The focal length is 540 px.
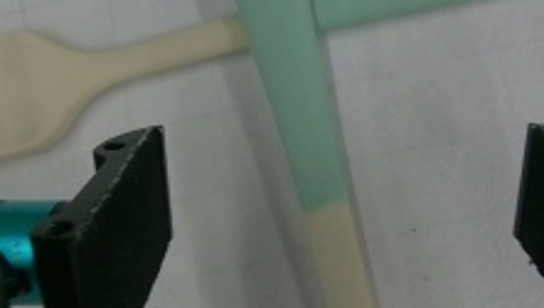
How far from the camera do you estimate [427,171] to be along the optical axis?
131mm

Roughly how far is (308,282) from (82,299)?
75 mm

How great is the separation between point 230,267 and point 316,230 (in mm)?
26

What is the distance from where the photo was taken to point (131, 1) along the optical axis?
0.14 metres

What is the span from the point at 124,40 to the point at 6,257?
82 mm

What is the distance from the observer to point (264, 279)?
0.14 metres

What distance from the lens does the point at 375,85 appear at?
0.438 feet

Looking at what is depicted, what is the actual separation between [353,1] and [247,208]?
0.190 feet

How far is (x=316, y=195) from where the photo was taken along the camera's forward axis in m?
0.12

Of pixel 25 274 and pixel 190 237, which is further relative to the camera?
pixel 190 237

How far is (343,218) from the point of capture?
0.12m

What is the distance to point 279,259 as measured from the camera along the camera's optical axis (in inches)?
5.29

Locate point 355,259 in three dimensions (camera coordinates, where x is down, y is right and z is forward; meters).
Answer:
(0.025, 0.020, 0.126)

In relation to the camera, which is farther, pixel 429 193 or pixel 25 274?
pixel 429 193

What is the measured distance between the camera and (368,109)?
0.438ft

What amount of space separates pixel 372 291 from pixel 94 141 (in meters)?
0.08

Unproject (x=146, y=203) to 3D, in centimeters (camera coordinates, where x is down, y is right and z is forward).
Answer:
(0.9, -2.2, 9.4)

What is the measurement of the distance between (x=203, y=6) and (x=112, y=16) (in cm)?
2.5

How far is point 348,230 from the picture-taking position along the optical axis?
0.412 feet

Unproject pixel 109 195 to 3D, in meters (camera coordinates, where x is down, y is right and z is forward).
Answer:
(0.006, -0.023, 0.078)
